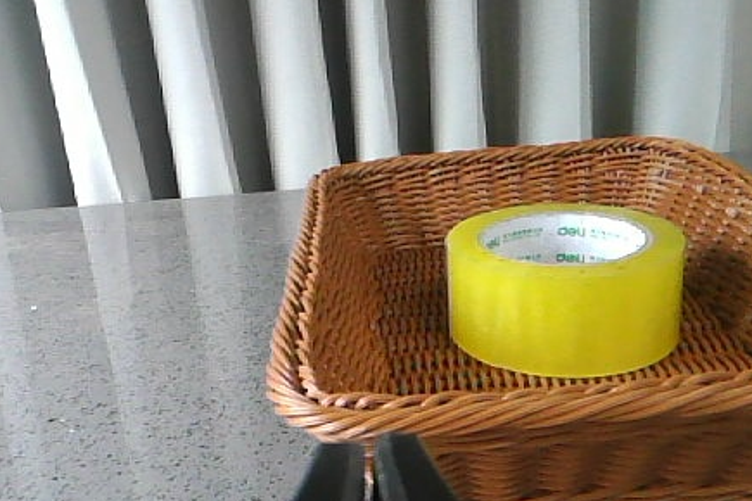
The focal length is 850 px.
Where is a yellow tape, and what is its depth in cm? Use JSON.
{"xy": [566, 291], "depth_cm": 36.1}
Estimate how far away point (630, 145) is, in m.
0.552
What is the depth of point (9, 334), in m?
0.508
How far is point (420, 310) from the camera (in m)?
0.472
